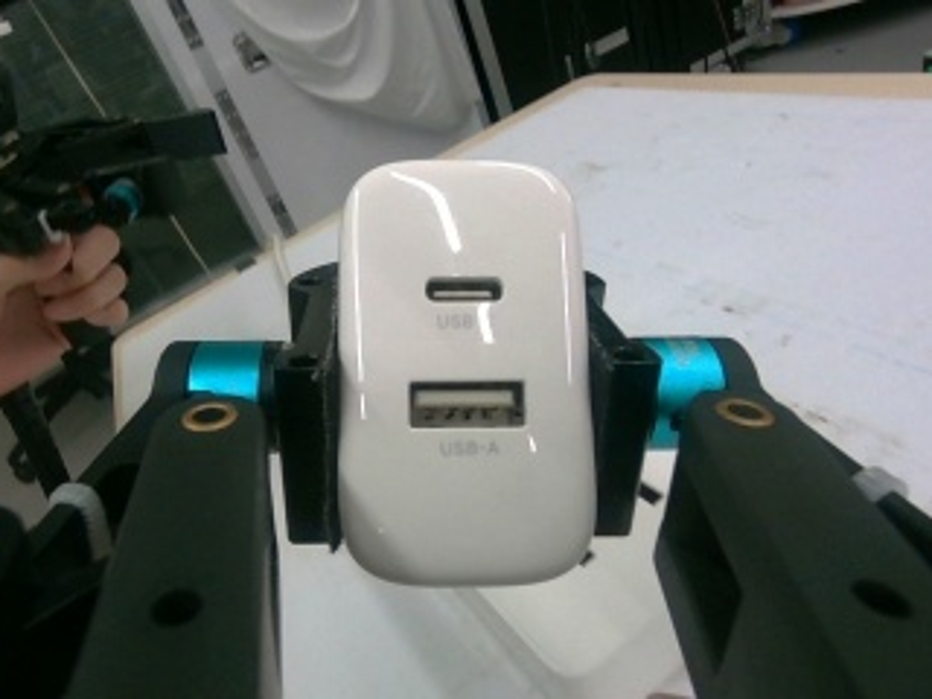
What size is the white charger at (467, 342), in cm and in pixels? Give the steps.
Real size ≈ 5.9 cm
Endpoints: (467, 161), (467, 583)
Size in the image = 583 − 161 = 422 px
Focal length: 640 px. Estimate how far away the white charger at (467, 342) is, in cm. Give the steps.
Distance = focal length × real size ÷ size in the image = 640 × 5.9 ÷ 422 = 8.9 cm
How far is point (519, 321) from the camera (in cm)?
8.7
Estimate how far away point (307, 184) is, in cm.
187.7
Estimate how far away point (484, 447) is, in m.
0.085
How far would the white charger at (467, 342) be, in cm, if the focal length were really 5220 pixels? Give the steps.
Distance = focal length × real size ÷ size in the image = 5220 × 5.9 ÷ 422 = 73.0 cm
